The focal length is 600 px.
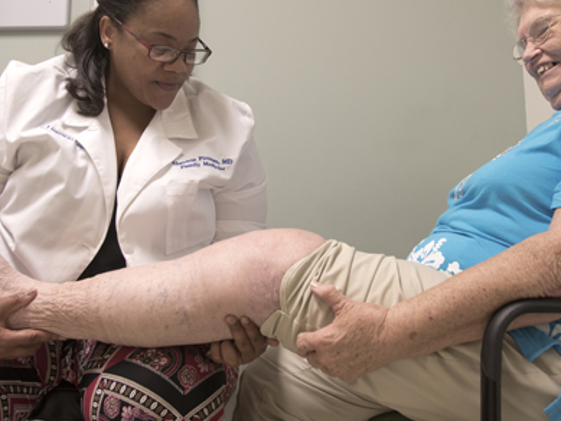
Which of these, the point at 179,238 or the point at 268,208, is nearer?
the point at 179,238

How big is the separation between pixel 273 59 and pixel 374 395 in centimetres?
130

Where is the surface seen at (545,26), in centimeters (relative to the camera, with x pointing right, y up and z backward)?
(56, 39, -123)

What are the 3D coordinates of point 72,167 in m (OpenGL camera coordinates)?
(-0.44, 0.09, -1.28)

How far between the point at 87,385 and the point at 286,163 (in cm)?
109

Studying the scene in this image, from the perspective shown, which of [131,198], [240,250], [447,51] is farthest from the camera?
[447,51]

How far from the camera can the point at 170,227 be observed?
1.30m

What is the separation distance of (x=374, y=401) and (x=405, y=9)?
1393 millimetres

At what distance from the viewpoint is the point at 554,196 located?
956mm

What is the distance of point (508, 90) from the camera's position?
1.98 m

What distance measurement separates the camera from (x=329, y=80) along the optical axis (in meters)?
1.99

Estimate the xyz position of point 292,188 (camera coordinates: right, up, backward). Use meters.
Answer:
(0.04, 0.08, -1.99)

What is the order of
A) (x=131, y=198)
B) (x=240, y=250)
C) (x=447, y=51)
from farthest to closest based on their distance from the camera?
(x=447, y=51) → (x=131, y=198) → (x=240, y=250)

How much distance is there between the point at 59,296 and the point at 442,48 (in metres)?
1.49

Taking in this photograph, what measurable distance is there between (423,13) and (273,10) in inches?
20.1

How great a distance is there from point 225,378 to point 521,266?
560 millimetres

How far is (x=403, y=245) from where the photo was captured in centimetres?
198

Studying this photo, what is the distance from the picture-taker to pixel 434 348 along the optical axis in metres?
0.92

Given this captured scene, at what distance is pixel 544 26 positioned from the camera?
1235 mm

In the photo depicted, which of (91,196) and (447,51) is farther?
(447,51)

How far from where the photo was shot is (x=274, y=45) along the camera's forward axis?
1996mm

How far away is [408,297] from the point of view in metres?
0.96

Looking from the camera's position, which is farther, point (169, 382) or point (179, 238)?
point (179, 238)
